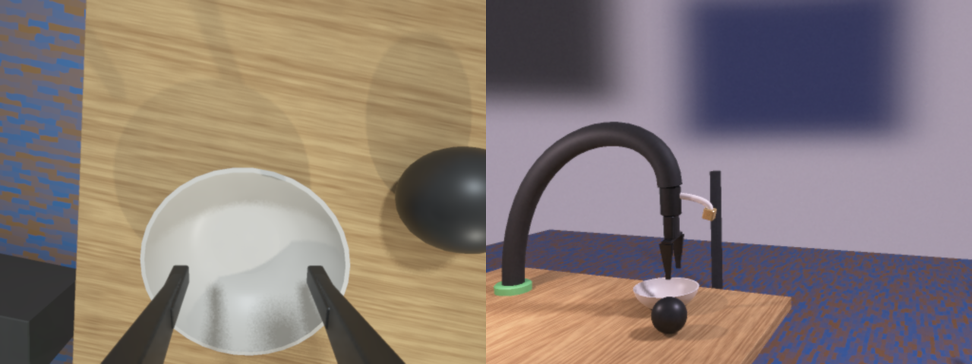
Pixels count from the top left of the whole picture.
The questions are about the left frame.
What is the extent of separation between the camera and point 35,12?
1.015 metres

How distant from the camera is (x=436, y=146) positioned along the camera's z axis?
0.196 m

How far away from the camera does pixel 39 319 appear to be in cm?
100.6

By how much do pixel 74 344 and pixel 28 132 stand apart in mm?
1253

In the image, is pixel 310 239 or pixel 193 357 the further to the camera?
pixel 193 357

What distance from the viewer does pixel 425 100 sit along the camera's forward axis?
18.9 cm

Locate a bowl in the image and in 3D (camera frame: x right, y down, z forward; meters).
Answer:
(245, 259), at (0.002, 0.069, 0.222)

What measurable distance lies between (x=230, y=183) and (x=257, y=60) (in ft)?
0.314

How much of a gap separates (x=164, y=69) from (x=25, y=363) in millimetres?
1414

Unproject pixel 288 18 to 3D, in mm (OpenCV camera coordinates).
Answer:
(34, -119, 180)

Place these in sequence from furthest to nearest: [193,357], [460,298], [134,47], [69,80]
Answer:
[69,80]
[193,357]
[460,298]
[134,47]

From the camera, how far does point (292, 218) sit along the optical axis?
20.5 cm

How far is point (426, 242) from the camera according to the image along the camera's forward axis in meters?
0.168

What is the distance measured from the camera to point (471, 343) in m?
0.236

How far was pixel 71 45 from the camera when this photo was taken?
3.405 ft

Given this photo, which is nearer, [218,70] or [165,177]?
[218,70]

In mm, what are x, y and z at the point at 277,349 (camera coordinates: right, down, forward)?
(27, 131, 193)

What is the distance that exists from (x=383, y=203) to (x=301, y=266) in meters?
0.087

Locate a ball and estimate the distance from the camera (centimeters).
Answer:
[446,199], 14.5 centimeters
